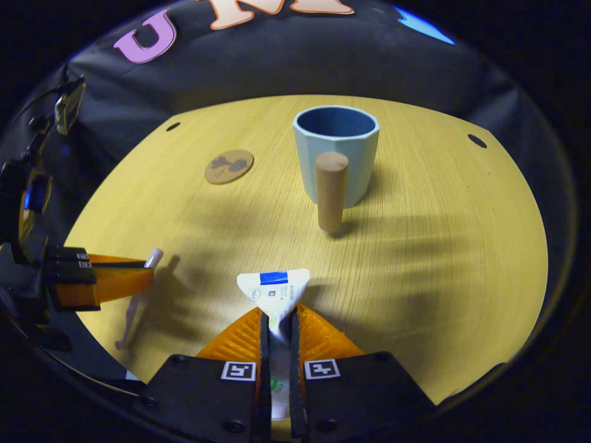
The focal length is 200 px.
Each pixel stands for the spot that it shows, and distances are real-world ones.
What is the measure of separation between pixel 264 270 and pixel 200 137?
1.277 ft

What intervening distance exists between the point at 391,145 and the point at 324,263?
245 mm

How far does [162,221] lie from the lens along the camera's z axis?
0.25 meters

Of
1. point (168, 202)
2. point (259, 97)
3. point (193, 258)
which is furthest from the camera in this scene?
point (259, 97)

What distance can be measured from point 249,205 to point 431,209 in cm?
22.9

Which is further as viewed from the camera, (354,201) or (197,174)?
(197,174)

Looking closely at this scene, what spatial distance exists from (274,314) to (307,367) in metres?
0.06

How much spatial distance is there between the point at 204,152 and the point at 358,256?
1.135ft

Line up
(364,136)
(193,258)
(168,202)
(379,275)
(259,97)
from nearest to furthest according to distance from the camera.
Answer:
(364,136) → (379,275) → (193,258) → (168,202) → (259,97)

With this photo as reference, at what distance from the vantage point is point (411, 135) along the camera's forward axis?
0.953 ft

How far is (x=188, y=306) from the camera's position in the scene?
17.5cm

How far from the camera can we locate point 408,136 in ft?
0.95

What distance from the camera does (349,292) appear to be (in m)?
0.17

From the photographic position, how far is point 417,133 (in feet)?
0.96

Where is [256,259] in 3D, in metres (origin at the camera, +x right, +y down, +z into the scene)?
(-0.040, 0.046, 0.199)

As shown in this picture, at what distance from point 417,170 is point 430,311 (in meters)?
0.21

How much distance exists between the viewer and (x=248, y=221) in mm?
228

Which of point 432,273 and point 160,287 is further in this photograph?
point 160,287

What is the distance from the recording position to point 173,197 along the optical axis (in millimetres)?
275

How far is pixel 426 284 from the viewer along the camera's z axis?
0.514 feet

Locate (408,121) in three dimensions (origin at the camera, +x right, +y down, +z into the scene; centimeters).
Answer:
(24.8, -24.3, 32.2)

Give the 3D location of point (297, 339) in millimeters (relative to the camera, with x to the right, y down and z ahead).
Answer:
(2, 73, 90)
